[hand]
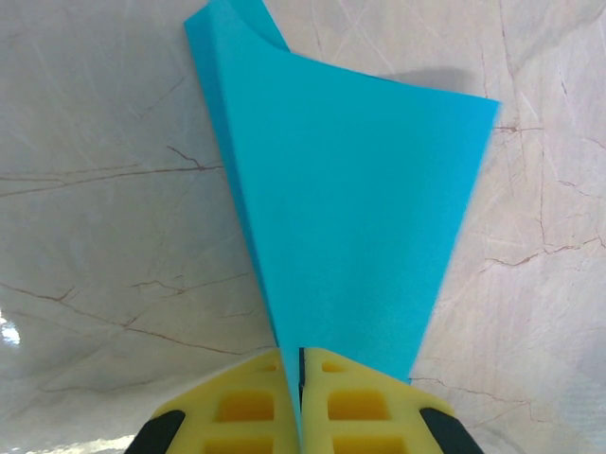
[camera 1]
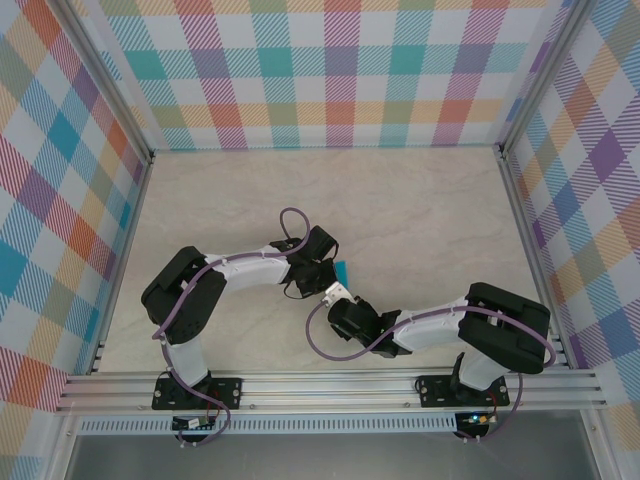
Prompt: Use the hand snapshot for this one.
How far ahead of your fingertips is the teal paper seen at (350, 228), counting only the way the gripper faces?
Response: 0.02 meters.

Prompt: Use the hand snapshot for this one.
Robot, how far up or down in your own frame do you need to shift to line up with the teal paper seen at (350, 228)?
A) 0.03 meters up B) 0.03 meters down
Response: A) 0.03 meters up

